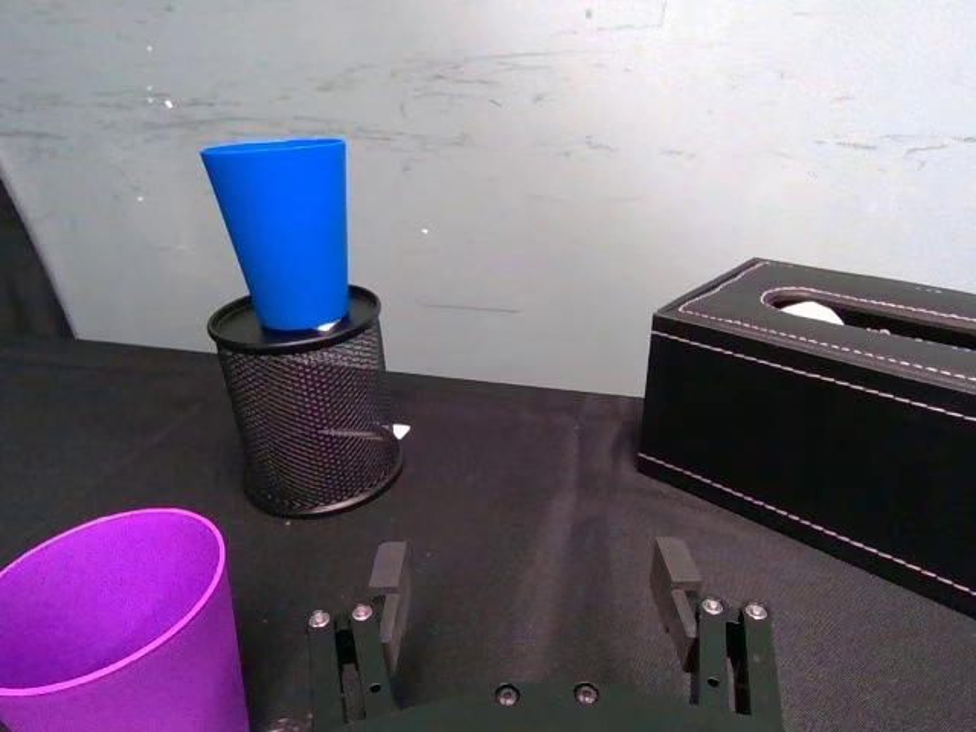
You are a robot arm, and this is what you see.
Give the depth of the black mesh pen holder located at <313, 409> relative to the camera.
28.4 centimetres
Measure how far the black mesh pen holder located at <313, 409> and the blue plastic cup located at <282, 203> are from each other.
9.5 centimetres
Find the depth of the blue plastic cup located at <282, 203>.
25.4 centimetres
